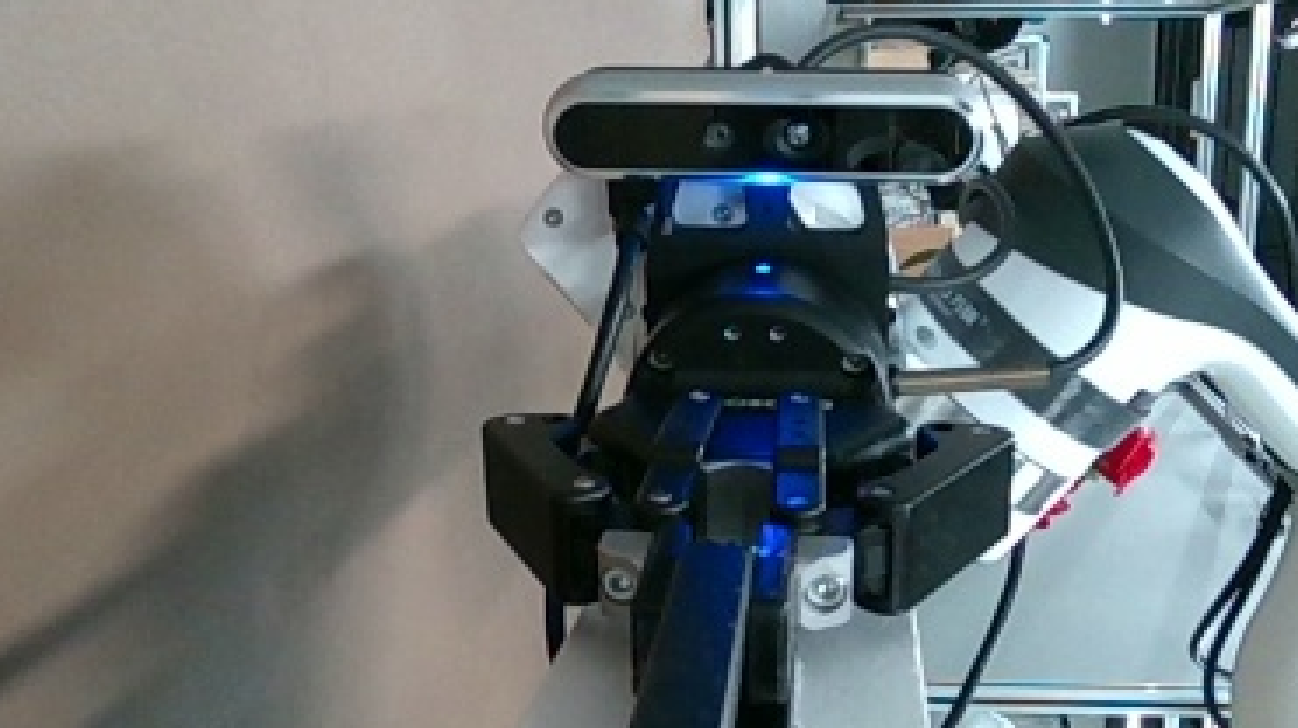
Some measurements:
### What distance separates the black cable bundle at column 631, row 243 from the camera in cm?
34.2

